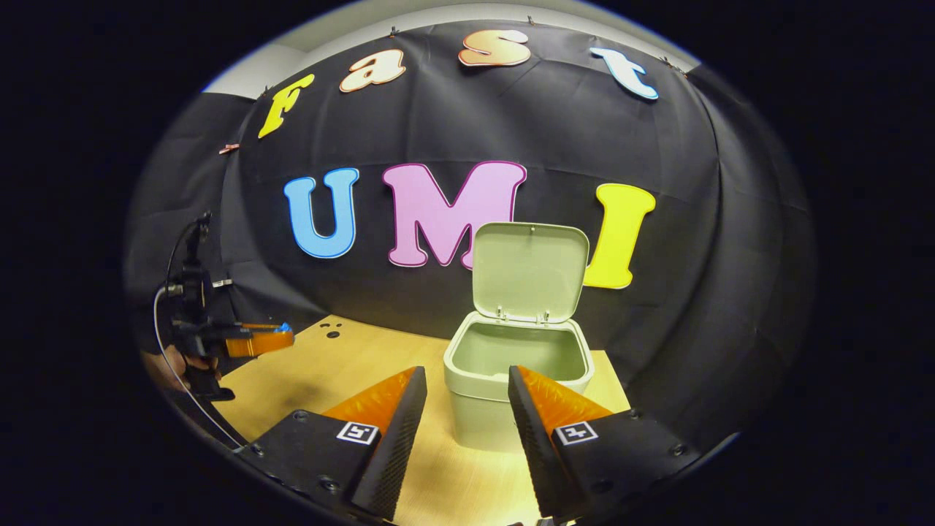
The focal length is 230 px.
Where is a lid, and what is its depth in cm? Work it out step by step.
Position in the image: (530, 254)
Edge pixels: (473, 268), (583, 275)
Apparent span = √((583 − 473)² + (275 − 268)²) = 110 px
Real span ≈ 18.6 cm
Distance from the camera = focal length × real span ÷ apparent span = 230 × 18.6 ÷ 110 = 38.9 cm
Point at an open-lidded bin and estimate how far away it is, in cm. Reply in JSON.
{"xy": [521, 331], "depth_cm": 41.8}
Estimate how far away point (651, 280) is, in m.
0.49
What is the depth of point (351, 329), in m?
0.80
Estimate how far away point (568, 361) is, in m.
0.35
